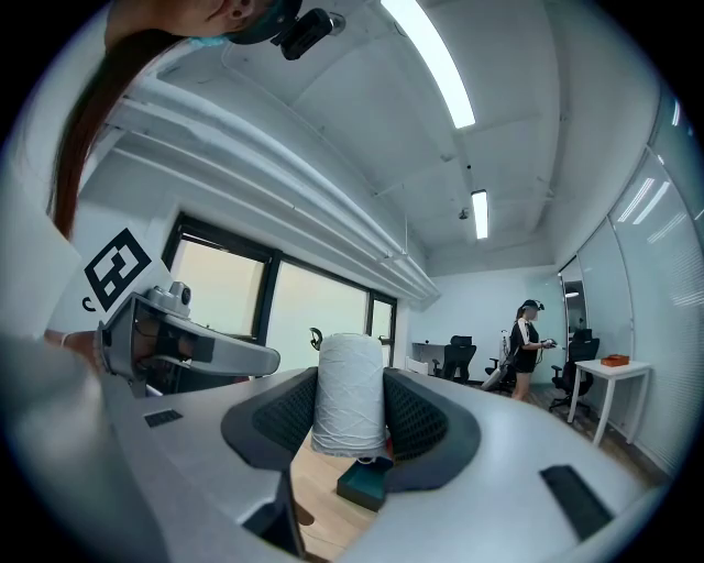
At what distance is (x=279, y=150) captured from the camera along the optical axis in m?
0.750

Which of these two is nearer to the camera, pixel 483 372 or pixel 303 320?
pixel 303 320

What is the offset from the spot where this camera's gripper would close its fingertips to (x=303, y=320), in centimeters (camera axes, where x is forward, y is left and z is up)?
(168.8, 55.2, -35.1)

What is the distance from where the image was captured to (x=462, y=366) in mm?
2218

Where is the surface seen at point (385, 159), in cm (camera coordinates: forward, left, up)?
(194.1, -44.9, 171.6)

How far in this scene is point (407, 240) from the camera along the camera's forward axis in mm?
3289

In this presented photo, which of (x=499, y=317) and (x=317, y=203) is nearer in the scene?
(x=317, y=203)

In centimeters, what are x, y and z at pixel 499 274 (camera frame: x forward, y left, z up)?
(305.9, -337.0, 23.6)

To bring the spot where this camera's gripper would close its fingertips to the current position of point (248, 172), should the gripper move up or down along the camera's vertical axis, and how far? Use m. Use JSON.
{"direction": "up", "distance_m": 0.808}

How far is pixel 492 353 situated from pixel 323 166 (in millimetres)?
4495

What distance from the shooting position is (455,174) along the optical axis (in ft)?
6.503

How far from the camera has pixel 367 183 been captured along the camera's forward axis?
7.421ft

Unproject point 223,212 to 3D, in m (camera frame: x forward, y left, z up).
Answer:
(0.975, 0.943, 0.526)

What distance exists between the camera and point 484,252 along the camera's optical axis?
3.372 meters

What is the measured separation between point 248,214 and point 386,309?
9.094 feet

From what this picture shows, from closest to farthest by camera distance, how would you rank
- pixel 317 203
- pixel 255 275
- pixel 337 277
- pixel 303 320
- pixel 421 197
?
pixel 317 203
pixel 255 275
pixel 303 320
pixel 337 277
pixel 421 197

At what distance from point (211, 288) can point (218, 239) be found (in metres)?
0.411

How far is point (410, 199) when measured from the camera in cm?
264.8

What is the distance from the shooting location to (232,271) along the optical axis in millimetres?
1261

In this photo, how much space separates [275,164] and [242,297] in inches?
43.72

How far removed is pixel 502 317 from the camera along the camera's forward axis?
283.8 centimetres

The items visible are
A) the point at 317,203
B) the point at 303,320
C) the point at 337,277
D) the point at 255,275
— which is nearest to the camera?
the point at 317,203

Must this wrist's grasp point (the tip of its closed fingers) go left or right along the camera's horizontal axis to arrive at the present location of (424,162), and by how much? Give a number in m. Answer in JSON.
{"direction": "right", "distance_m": 0.993}

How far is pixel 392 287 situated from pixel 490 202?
252.5 centimetres

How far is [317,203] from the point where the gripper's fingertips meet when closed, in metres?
1.311

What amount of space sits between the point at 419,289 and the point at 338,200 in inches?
110.93

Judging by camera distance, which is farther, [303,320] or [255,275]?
[303,320]
